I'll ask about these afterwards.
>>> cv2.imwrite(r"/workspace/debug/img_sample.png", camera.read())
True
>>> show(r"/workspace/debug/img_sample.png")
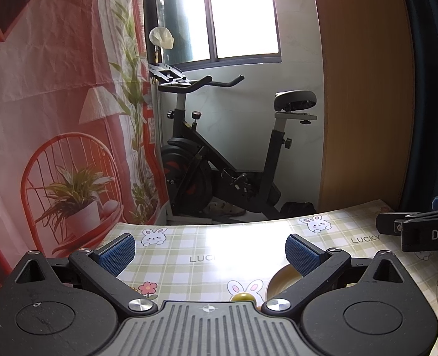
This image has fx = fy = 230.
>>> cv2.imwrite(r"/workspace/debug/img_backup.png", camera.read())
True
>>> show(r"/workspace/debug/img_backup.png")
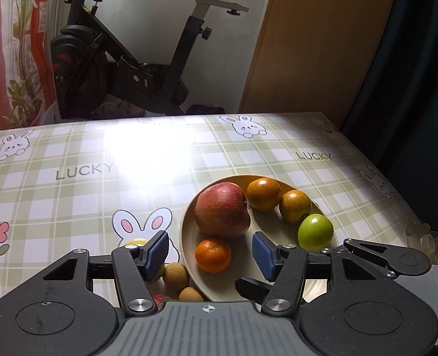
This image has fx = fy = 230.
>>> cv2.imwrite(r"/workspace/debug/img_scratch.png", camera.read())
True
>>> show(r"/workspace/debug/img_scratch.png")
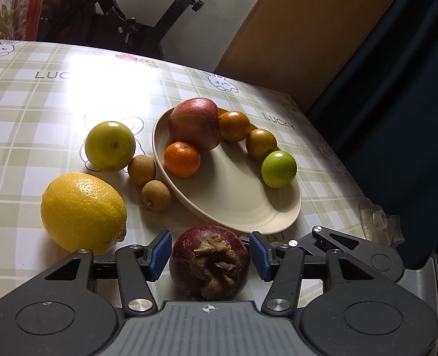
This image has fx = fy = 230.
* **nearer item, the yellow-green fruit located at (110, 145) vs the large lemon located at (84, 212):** The large lemon.
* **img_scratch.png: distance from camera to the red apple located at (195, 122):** 23.7 centimeters.
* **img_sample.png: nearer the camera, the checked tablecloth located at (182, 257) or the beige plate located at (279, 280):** The beige plate.
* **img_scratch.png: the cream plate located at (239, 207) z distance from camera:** 25.7 centimeters.
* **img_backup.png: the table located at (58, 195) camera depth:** 26.2 centimeters.
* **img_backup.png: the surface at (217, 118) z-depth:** 47.3 centimeters.
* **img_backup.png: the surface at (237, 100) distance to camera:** 137.2 centimeters.
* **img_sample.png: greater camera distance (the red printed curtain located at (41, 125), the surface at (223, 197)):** The surface at (223, 197).
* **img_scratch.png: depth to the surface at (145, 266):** 9.6 centimeters.
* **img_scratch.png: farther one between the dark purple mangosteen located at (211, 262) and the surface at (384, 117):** The surface at (384, 117).
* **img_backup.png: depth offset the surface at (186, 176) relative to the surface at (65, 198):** 7.5 centimeters.
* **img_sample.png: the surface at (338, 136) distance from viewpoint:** 68.3 centimeters.
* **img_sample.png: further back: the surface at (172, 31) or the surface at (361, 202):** The surface at (172, 31).
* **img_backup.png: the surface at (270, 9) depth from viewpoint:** 45.8 centimeters.
